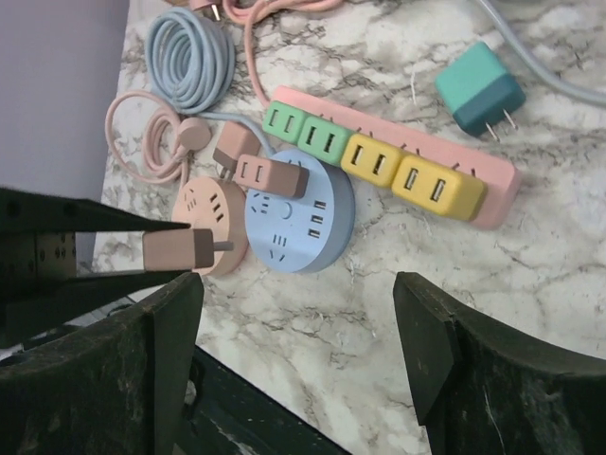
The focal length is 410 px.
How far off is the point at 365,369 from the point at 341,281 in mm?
75

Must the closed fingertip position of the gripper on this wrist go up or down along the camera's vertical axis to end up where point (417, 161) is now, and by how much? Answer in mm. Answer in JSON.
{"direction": "up", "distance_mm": 57}

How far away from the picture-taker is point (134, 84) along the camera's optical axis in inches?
24.63

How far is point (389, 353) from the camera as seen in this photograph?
1.045ft

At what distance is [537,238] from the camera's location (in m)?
0.25

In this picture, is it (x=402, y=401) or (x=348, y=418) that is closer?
(x=402, y=401)

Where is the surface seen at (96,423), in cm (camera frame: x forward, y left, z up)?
(7.7, 3.8, -3.6)

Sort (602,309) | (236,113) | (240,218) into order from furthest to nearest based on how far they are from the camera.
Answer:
1. (236,113)
2. (240,218)
3. (602,309)

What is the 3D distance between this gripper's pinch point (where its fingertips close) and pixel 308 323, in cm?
23.6

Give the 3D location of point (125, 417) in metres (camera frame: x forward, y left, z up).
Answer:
(0.088, 0.038, -0.041)

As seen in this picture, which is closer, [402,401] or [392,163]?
[392,163]

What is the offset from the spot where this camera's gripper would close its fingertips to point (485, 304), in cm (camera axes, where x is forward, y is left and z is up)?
(12.2, -12.4, -3.3)

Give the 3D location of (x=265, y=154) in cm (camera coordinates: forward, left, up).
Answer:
(42.4, 3.8, 7.5)

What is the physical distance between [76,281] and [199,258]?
0.07 meters

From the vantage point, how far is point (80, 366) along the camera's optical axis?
0.07 m

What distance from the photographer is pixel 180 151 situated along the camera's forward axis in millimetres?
491

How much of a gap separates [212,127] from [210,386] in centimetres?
29.8

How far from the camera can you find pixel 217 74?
1.460 ft

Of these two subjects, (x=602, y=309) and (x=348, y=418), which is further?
(x=348, y=418)

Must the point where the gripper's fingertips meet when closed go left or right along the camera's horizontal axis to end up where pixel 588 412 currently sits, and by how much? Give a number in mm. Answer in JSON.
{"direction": "right", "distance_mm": 37}

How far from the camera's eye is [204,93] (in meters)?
0.46

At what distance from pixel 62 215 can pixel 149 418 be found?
0.17 meters

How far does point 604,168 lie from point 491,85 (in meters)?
0.08

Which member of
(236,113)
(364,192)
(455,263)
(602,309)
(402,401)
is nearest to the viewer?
(602,309)

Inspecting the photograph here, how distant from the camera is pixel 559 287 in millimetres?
243

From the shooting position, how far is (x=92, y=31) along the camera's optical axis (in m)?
0.67

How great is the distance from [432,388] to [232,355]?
1.209 ft
